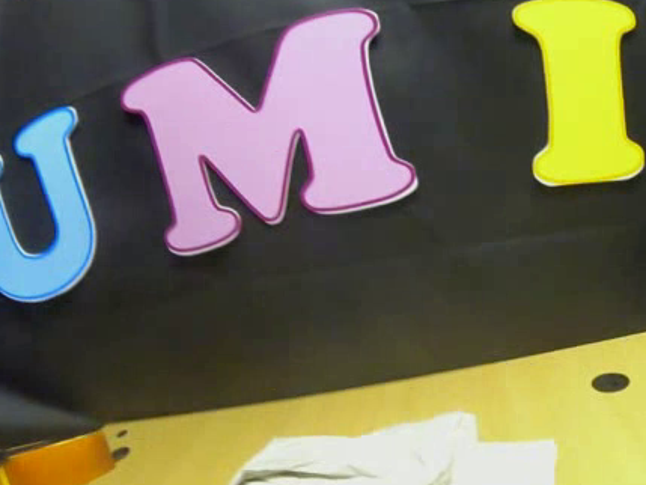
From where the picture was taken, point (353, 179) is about 0.605 metres away.
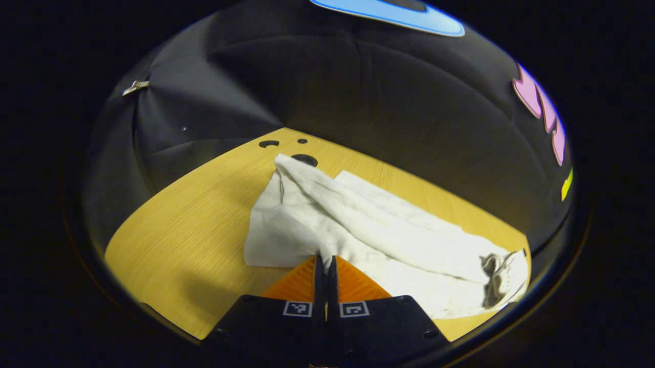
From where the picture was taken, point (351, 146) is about 0.356 metres away.
